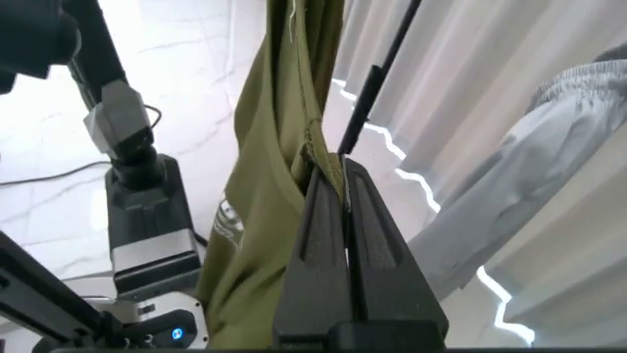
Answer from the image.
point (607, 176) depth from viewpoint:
94.1 cm
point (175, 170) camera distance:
69.7 cm
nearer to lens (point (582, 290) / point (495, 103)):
point (582, 290)
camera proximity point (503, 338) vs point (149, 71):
point (503, 338)
